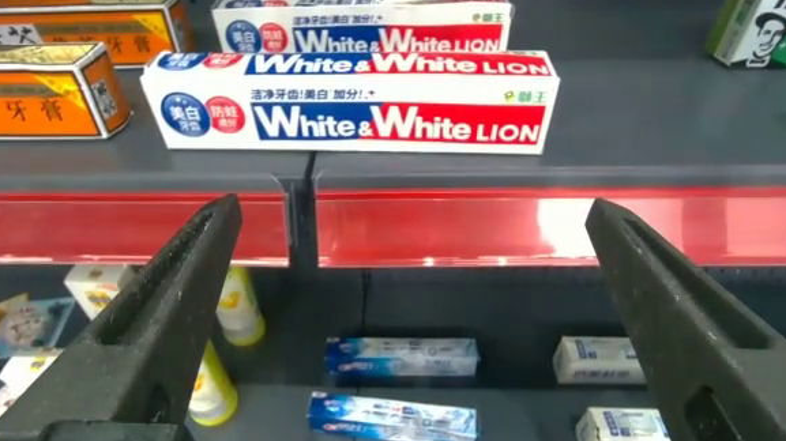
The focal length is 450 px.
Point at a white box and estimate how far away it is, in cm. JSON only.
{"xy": [458, 19], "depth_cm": 30.6}
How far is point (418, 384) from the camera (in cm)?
59.6
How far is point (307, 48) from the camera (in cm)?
32.4
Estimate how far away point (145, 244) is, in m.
0.234
